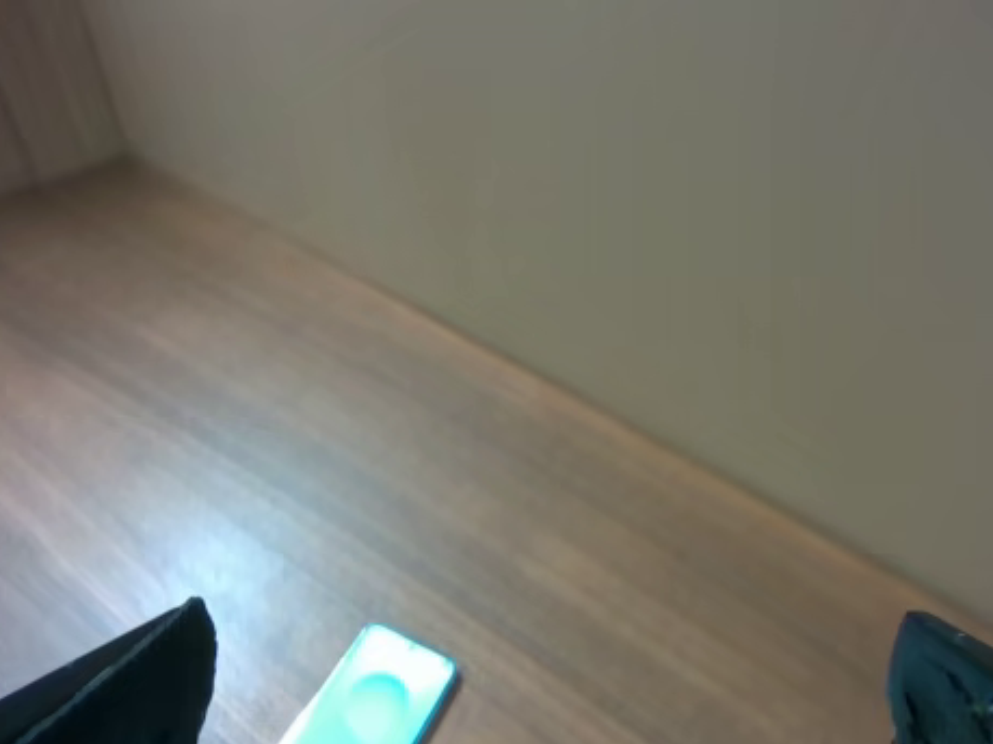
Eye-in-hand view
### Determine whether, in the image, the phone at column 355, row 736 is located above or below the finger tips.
below

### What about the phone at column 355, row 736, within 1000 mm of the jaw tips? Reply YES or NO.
YES

